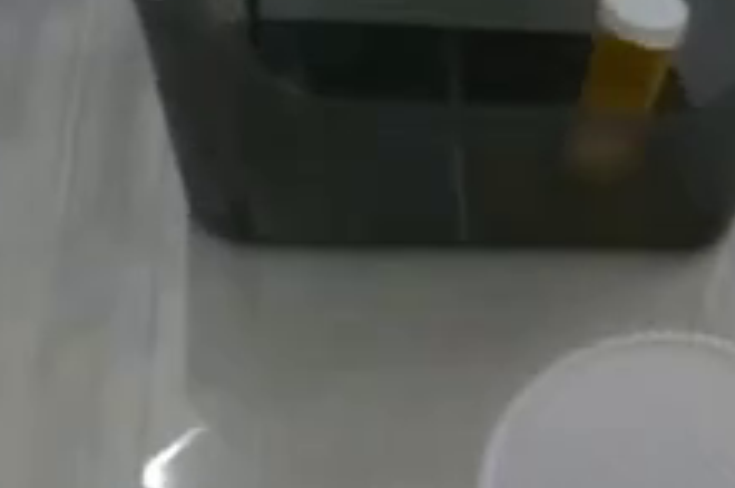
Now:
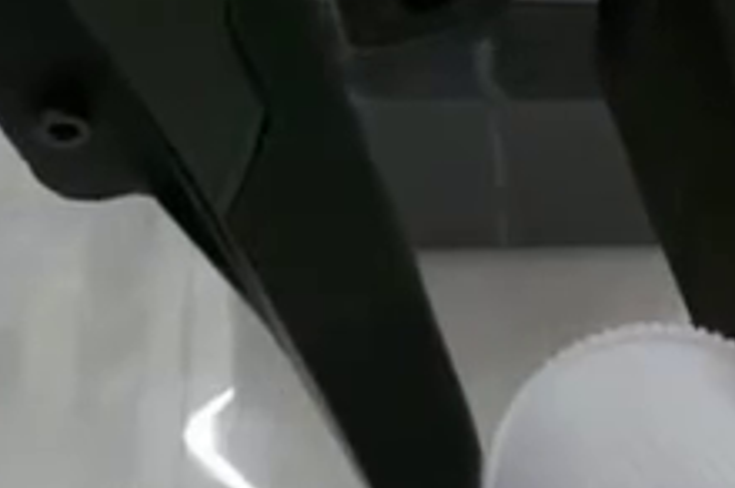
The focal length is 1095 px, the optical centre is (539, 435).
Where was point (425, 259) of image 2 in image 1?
[386, 253]
